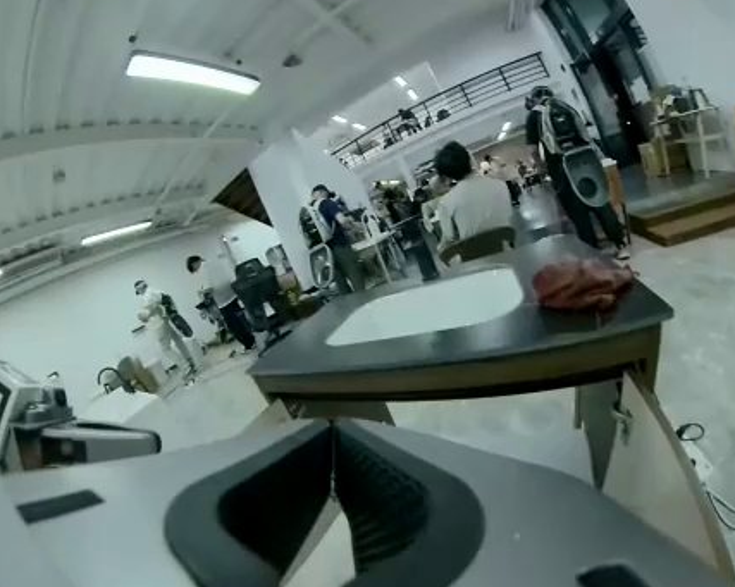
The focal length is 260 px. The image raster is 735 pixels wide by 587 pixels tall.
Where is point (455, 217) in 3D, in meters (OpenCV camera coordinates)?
(0.562, -0.479, 1.600)

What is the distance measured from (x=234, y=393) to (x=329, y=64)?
12.246 feet

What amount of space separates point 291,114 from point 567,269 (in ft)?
12.908

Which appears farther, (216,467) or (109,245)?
(109,245)

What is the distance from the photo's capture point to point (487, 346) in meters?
0.362

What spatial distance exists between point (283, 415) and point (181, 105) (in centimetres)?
301.7

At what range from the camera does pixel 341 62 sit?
2.413 metres

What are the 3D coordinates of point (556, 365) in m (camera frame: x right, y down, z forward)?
(0.269, 0.100, 0.324)

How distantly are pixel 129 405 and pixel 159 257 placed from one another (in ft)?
12.095

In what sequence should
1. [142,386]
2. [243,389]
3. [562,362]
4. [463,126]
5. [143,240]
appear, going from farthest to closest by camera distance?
[463,126] > [143,240] > [142,386] > [243,389] > [562,362]

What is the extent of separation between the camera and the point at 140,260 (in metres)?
3.576

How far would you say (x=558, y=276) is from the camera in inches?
13.67

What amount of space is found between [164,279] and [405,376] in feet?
16.745

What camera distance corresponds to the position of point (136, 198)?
284.3 centimetres

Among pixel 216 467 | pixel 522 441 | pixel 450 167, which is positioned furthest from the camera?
pixel 450 167

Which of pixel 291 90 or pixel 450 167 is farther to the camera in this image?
pixel 291 90

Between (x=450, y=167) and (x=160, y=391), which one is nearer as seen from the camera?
(x=450, y=167)

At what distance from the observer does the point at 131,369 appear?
8.379 ft

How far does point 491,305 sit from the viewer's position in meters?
0.479

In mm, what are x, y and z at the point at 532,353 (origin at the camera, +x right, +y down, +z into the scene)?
(231, 83, 332)

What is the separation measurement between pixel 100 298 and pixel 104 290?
0.156 meters

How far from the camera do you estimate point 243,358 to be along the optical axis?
3.185 m

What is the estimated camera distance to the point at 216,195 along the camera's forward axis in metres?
4.016
